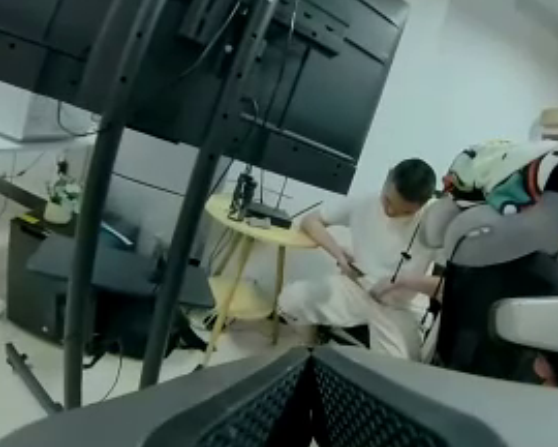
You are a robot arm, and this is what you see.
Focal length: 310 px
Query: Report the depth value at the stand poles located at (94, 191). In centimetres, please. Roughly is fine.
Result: 60 cm
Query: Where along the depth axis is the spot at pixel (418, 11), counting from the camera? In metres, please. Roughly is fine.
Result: 1.62 m
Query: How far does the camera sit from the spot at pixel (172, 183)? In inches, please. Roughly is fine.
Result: 59 in
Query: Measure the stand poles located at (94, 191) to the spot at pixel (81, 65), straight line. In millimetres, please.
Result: 294 mm
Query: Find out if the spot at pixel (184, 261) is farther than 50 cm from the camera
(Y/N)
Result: Y
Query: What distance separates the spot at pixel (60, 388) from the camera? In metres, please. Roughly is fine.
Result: 1.02 m
